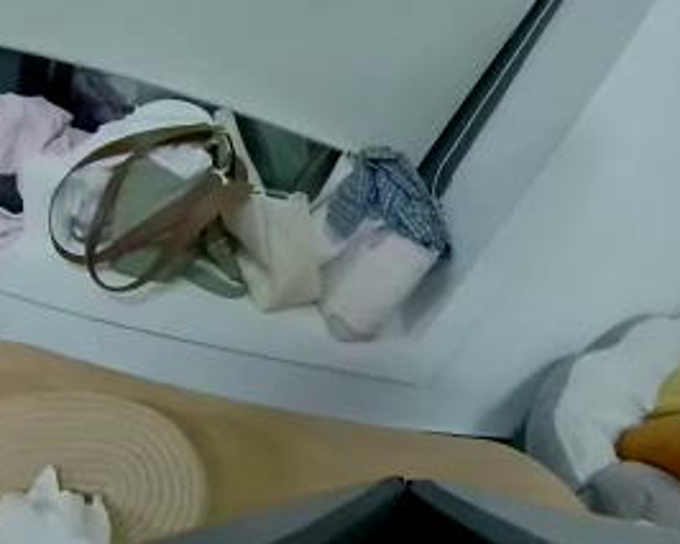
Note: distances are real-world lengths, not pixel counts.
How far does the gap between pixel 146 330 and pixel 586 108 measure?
2.656 ft

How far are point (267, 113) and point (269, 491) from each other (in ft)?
2.144

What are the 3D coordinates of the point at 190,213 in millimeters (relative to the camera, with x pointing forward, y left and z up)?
(516, 203, 80)

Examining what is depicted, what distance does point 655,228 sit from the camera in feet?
2.151

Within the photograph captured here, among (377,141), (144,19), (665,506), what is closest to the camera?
(665,506)

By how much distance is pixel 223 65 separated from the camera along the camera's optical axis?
0.660 m

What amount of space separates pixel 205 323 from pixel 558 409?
0.741m

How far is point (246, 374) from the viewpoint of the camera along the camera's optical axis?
29.25 inches

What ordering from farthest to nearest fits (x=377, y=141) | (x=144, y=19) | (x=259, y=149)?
(x=259, y=149) > (x=377, y=141) > (x=144, y=19)

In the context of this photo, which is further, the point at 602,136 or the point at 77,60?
the point at 77,60

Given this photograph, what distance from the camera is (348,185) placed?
28.68 inches

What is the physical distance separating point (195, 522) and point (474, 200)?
0.666 metres

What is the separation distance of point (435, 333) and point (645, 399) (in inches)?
21.57

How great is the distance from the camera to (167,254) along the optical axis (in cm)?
53.5

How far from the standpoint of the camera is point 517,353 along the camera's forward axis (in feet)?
2.757

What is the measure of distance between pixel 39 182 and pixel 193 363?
0.405 meters

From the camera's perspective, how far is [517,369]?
87.7 cm

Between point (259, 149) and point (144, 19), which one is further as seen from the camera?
point (259, 149)

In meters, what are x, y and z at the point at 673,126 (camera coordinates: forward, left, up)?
(0.516, -0.579, 0.273)

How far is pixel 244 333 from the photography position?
684 millimetres

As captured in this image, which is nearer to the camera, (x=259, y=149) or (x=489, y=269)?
(x=489, y=269)

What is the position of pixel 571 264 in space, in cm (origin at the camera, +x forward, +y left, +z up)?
(68.6, -45.9, 2.0)

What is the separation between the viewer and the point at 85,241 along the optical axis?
0.545 metres
